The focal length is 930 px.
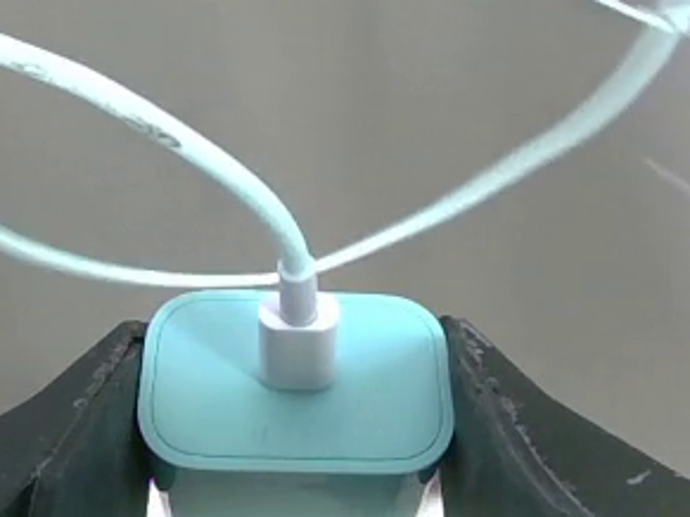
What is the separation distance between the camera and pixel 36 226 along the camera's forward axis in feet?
1.098

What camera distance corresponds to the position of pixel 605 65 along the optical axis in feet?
1.281

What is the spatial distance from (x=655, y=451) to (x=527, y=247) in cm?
9.5

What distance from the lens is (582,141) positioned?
384mm

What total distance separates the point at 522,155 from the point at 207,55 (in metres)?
0.132

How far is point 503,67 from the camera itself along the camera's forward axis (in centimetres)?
38.1

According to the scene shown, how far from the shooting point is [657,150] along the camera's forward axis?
1.282 ft

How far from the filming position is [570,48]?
388mm

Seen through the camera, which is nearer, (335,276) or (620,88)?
(335,276)

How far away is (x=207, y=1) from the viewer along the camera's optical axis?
0.358 m

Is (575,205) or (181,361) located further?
(575,205)

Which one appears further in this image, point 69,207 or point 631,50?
point 631,50

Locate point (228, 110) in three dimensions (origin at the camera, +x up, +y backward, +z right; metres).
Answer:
(0.057, -0.355, -0.045)

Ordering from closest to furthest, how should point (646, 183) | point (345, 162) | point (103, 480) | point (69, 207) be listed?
1. point (103, 480)
2. point (69, 207)
3. point (345, 162)
4. point (646, 183)

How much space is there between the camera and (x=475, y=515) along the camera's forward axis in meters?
0.115

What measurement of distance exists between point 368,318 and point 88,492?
48 millimetres

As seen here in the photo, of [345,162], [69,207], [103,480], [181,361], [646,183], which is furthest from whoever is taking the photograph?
[646,183]

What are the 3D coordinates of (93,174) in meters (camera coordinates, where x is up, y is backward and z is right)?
(0.032, -0.341, -0.094)

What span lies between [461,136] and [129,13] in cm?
13.9

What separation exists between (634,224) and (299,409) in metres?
0.291

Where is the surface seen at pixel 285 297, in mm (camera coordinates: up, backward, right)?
(-5, -120, -8)

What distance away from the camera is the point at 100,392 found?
11.1 centimetres

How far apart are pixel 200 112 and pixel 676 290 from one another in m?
0.205
